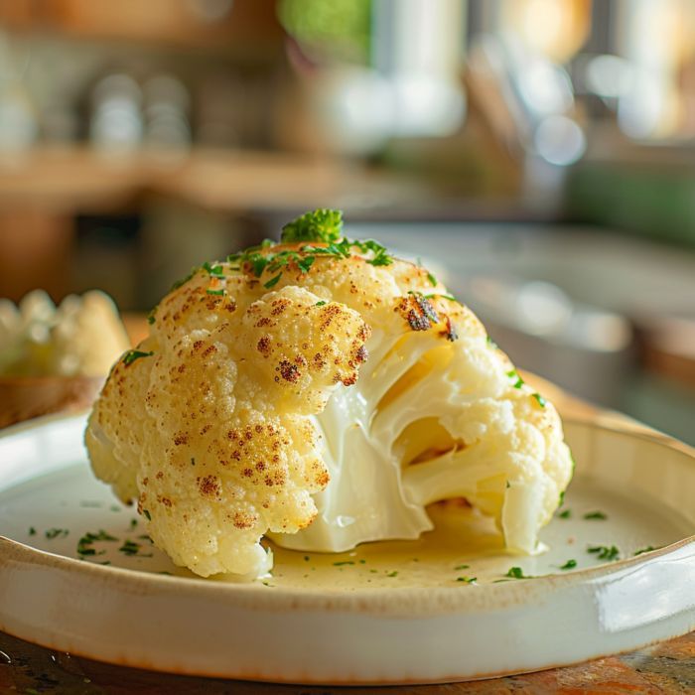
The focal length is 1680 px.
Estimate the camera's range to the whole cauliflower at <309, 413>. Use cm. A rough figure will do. 46 centimeters
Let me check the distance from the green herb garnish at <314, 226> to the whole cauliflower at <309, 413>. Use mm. 67 millimeters
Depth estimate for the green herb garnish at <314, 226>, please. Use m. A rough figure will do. 0.49 meters
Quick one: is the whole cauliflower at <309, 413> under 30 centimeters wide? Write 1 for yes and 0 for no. 1
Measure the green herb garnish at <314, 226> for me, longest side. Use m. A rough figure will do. 0.02 meters
